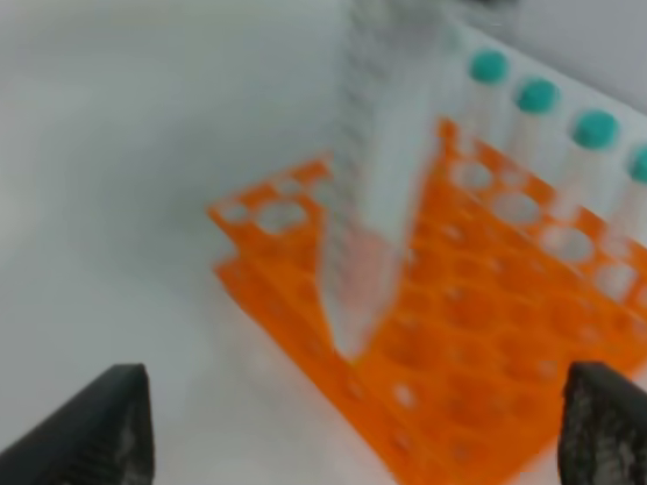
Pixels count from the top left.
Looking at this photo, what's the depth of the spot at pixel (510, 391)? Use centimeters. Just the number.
31.1
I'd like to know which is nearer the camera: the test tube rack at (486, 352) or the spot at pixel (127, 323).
test tube rack at (486, 352)
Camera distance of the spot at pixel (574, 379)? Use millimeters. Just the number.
109
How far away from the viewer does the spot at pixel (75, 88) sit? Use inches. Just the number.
22.0
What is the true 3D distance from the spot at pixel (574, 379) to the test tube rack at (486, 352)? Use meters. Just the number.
0.224
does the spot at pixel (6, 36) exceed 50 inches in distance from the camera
no
